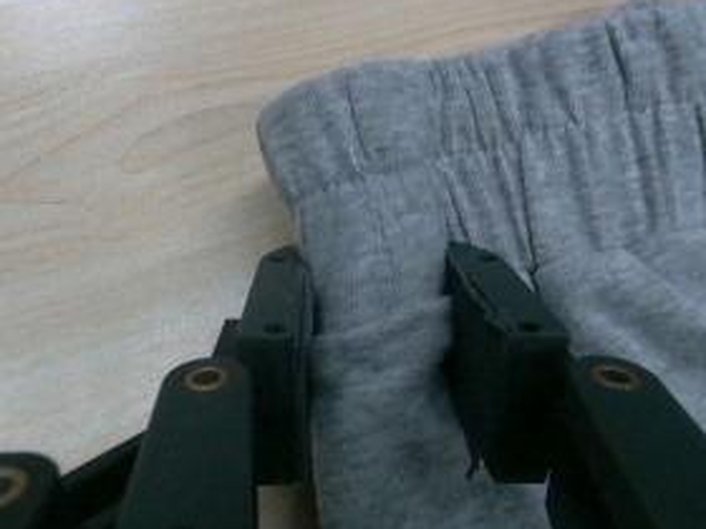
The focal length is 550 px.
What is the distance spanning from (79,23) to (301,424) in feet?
0.38

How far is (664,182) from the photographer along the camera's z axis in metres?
0.13

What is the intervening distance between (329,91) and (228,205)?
0.126 ft

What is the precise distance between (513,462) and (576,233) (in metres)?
0.06

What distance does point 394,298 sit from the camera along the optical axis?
9.5 centimetres

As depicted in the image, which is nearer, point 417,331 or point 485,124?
point 417,331

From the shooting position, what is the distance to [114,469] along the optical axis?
64 millimetres

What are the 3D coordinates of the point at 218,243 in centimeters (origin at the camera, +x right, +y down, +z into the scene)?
(-3.0, -0.5, 12.2)

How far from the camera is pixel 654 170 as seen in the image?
13.0 centimetres

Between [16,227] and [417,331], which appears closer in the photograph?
[417,331]

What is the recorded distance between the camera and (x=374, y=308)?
0.09 meters

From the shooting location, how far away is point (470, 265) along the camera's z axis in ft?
0.31

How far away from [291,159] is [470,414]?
0.178 ft

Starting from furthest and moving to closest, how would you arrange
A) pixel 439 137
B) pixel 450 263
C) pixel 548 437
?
pixel 439 137 > pixel 450 263 > pixel 548 437

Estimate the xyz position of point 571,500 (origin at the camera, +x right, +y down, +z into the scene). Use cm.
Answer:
(2.6, 2.9, 6.8)

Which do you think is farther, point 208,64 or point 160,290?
point 208,64

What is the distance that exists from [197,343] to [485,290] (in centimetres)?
6.1

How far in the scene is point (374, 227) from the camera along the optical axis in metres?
0.10

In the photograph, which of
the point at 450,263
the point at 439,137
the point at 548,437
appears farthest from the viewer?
the point at 439,137

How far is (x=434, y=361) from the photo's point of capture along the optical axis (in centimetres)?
9.4

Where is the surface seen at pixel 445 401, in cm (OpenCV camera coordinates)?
(1.5, 2.3, 9.3)

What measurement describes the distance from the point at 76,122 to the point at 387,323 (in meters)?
0.09

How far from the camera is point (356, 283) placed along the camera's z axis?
0.10 meters
